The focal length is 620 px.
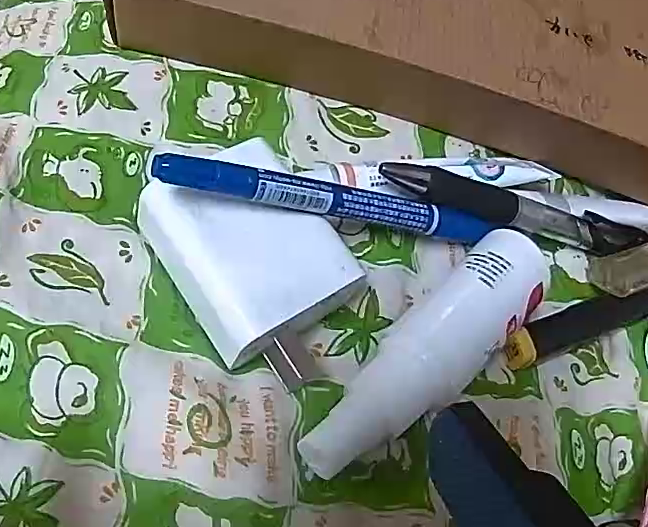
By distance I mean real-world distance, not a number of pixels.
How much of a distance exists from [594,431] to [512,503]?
133 mm

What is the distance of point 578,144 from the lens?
0.721ft

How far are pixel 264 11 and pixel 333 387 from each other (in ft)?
0.524

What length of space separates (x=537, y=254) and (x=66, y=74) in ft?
0.597

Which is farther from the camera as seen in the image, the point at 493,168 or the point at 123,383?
the point at 493,168

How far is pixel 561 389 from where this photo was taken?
0.662 ft

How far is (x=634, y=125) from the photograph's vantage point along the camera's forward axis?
262mm

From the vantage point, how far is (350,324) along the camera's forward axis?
0.630 ft

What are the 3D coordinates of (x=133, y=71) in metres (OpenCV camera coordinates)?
(-0.070, -0.073, 0.216)

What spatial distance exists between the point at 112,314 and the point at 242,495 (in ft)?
0.209

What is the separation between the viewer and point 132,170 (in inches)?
7.71

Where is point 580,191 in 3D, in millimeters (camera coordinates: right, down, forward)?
(112, -28, 247)

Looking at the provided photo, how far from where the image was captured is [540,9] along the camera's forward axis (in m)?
0.287

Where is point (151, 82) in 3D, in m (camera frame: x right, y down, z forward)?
(-0.063, -0.068, 0.215)

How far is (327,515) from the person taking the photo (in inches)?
6.35

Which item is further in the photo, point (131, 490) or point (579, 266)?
point (579, 266)

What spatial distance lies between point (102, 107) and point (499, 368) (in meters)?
0.166

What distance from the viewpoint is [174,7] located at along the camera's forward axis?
0.644 ft

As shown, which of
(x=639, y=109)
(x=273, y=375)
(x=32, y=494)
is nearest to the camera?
(x=32, y=494)

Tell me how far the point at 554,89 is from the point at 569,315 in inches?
4.35

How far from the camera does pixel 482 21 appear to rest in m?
0.271

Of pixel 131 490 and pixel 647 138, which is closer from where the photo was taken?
pixel 131 490

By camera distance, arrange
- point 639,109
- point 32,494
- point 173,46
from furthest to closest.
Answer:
point 639,109 → point 173,46 → point 32,494
